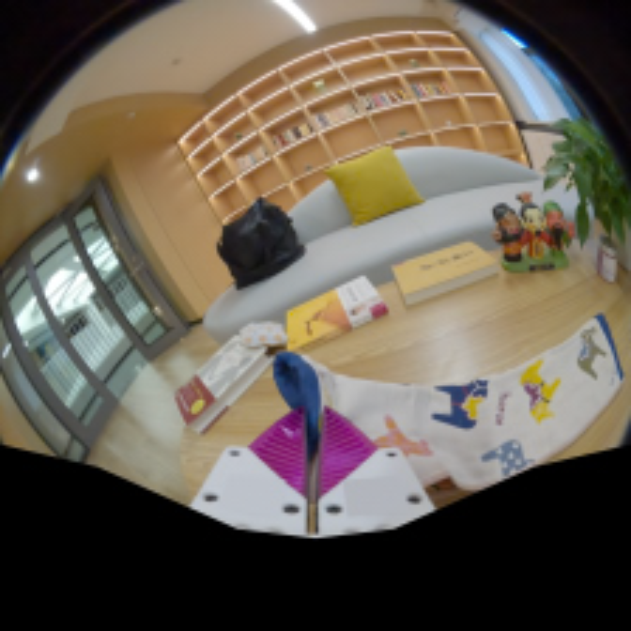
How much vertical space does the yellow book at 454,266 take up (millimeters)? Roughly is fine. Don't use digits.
twenty-seven millimetres
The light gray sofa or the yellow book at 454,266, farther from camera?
the light gray sofa
